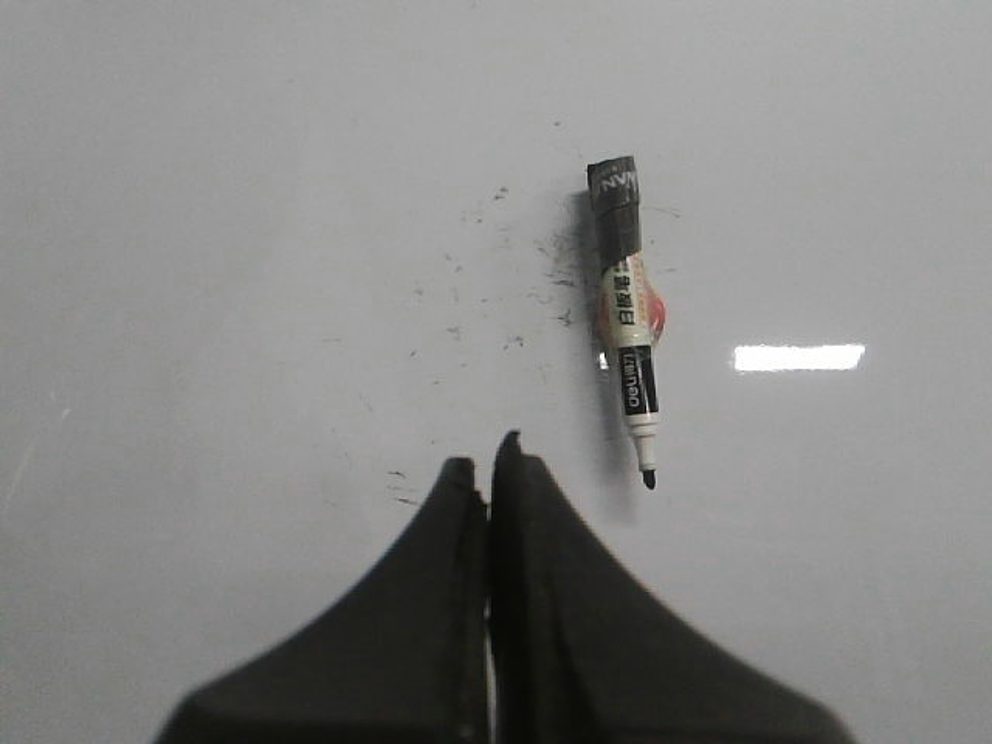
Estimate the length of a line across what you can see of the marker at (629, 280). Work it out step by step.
Physical span ≈ 13.7 cm
Endpoints: (619, 159), (646, 486)
Span in the image = √((646 − 619)² + (486 − 159)²) = 328 px
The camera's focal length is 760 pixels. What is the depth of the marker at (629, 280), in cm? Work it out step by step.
Depth = focal length × physical span ÷ span in the image = 760 × 13.7 ÷ 328 = 31.7 cm
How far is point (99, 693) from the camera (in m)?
0.346
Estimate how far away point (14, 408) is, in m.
0.359
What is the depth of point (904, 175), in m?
0.339
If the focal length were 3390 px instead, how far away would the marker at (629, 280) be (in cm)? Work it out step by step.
Depth = focal length × physical span ÷ span in the image = 3390 × 13.7 ÷ 328 = 141.6 cm
